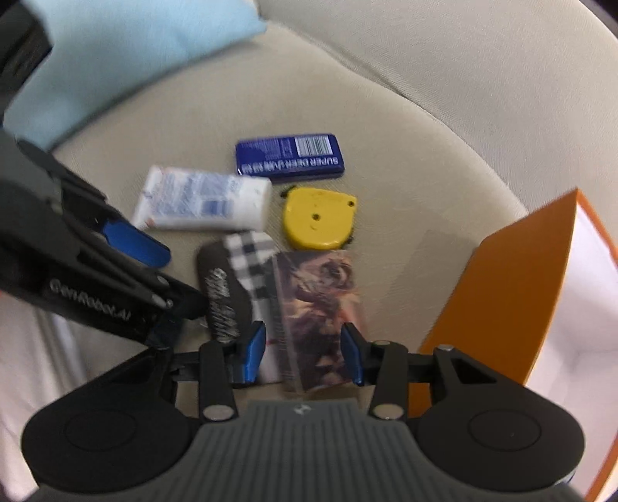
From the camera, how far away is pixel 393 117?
0.282 metres

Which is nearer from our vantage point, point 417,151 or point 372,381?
point 372,381

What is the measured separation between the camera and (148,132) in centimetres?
24.4

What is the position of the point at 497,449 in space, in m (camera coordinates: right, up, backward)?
(0.036, -0.037, -0.040)

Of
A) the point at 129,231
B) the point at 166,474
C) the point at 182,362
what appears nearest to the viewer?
the point at 166,474

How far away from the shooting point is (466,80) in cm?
25.8

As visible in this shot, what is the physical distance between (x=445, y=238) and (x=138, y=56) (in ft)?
1.219

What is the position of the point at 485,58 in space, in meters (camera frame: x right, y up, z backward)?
(0.199, 0.244, -0.224)

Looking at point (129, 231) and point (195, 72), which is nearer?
point (129, 231)

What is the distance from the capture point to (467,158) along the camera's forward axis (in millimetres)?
277

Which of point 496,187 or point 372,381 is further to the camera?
point 496,187

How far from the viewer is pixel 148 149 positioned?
238 millimetres

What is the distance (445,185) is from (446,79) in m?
0.155

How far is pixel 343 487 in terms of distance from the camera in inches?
1.43

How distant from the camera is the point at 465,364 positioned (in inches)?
3.02

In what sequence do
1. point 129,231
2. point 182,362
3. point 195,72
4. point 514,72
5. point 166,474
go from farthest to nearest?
point 195,72 > point 514,72 > point 129,231 > point 182,362 > point 166,474

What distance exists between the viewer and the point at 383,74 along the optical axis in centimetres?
32.7

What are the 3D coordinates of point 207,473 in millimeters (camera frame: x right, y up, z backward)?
(-19, -36, -38)

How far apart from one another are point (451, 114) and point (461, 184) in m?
0.114

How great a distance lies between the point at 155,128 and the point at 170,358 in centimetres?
27.1

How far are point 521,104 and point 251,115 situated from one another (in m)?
0.307

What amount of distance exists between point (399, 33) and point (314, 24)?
150 mm

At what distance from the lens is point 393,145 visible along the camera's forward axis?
269 millimetres
